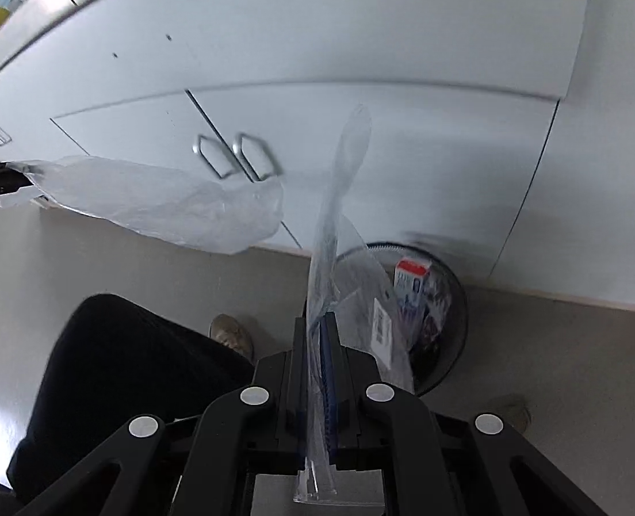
How far does the spot at x=452, y=297 lie from the point of view of this shot (cm)? Just the number.
54.6
Tell me how far into the scene the spot at x=270, y=4 sits, measured from the camera. (Unit: cm) Just the number.
22.3
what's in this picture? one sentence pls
A black gripper holds a clear plastic bag over a round dark bin on the floor, with white cabinets behind it and another clear bag held at the left.
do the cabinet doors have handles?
Yes, there are two metal handles on them.
The small carton located at x=410, y=286 is it farther from camera than the bag located at x=166, y=199? Reply YES or NO.
YES
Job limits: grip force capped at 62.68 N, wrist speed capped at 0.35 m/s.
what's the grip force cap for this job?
The grip force cap is 62.68 N.
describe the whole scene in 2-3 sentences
The view looks down past a black gripper pinching a clear plastic bag with a barcode label, above a dark round bin with some trash in it. A second clear plastic bag comes in from the left, held by something dark. White cabinet doors with metal handles are behind, and a person's dark-clothed leg and shoes are visible over the grey floor.
